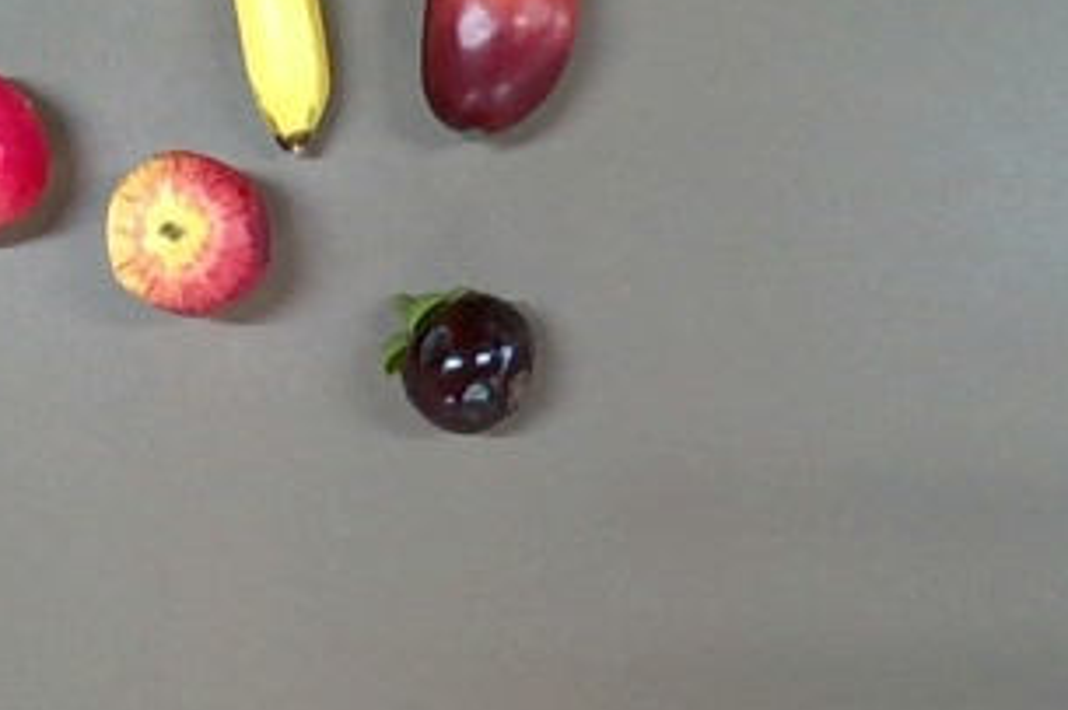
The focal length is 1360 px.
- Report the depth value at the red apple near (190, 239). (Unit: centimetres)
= 56.2
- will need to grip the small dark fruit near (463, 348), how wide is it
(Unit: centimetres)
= 6.3
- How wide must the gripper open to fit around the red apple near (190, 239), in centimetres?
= 6.5
